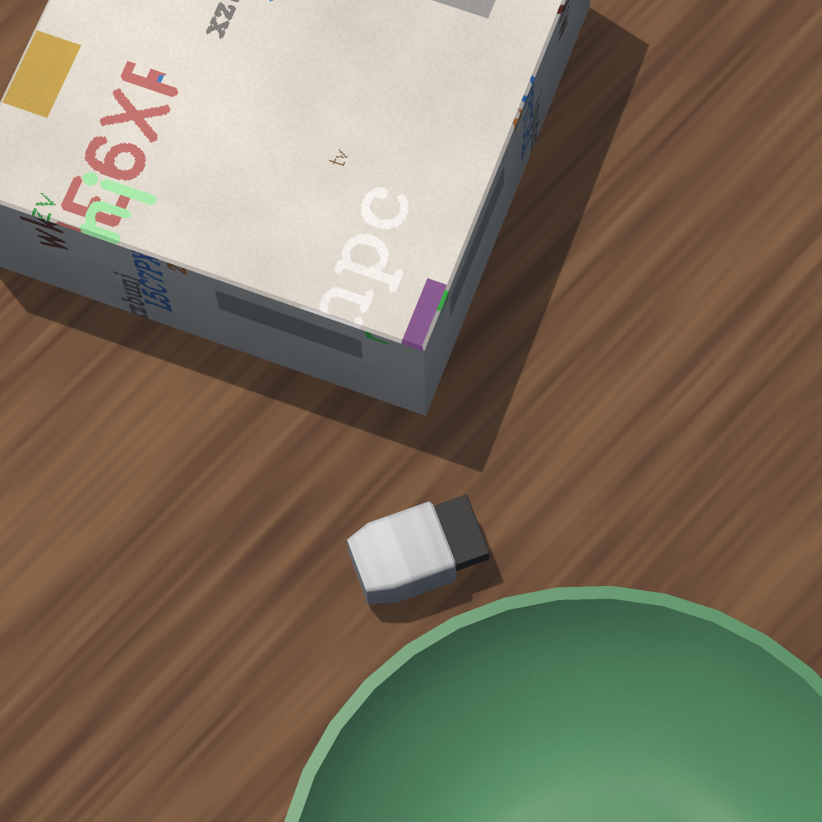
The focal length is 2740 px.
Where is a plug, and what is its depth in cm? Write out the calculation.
Position in the image: (416, 550)
Endpoints: (356, 572), (479, 528)
Size in pixels = √((479 − 356)² + (572 − 528)²) = 131 px
True size ≈ 3.1 cm
Distance = focal length × true size ÷ size in pixels = 2740 × 3.1 ÷ 131 = 64.8 cm
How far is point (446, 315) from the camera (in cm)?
64.1
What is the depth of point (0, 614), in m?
0.651
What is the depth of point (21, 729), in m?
0.641
